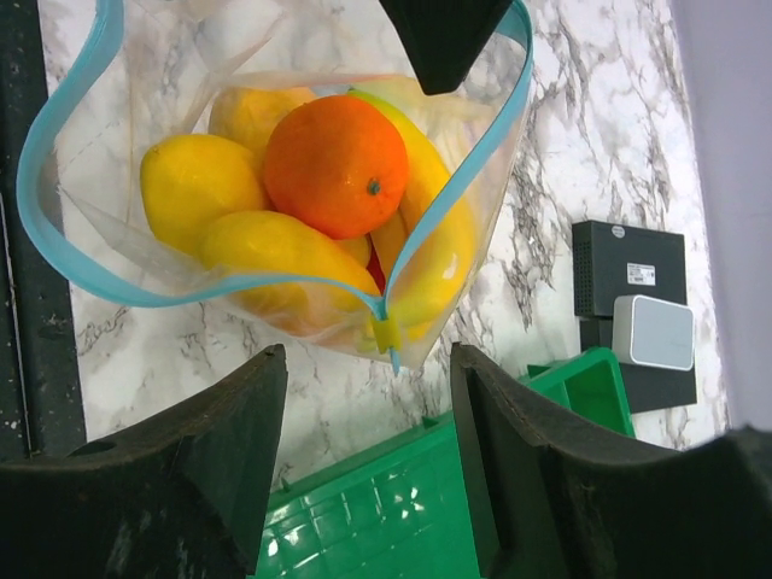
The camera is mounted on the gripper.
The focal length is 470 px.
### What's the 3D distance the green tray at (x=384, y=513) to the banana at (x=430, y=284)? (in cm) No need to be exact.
Approx. 24 cm.

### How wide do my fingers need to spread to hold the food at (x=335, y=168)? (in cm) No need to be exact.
Approx. 7 cm.

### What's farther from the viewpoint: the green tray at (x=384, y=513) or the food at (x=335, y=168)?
The green tray.

